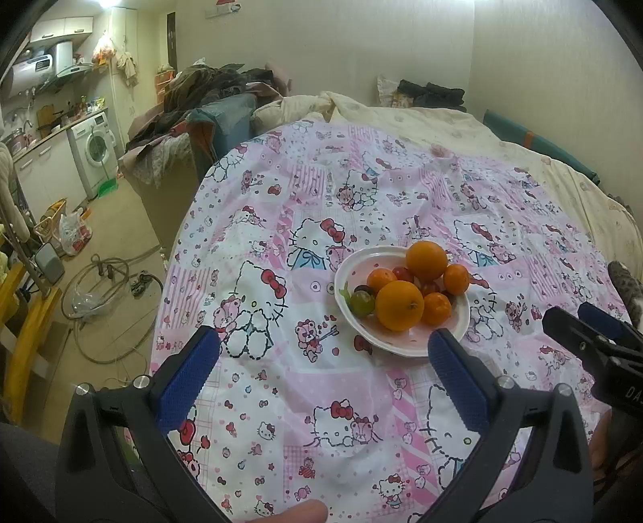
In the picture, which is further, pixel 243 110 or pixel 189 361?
pixel 243 110

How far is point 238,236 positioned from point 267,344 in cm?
19.1

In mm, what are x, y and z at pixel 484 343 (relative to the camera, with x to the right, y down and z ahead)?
(216, 114, 266)

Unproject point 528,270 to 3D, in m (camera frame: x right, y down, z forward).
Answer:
(0.393, 0.024, 0.353)

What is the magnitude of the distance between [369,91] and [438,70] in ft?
1.830

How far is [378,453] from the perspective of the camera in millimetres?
185

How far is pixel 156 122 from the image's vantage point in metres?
0.636

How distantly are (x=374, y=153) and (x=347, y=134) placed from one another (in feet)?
0.385

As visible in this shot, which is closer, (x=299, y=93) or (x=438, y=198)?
(x=438, y=198)

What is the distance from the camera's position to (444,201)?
0.533 m

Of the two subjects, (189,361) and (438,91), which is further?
(438,91)

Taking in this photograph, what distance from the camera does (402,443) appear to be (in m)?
0.193

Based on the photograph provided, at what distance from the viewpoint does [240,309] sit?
0.287 meters

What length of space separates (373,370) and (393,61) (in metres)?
1.754

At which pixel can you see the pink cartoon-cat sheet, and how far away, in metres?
(281, 225), 0.426 metres

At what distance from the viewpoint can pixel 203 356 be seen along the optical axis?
88 millimetres

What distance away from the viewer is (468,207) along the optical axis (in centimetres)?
50.2

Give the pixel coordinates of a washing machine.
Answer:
(97, 147)

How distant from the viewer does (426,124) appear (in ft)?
3.520
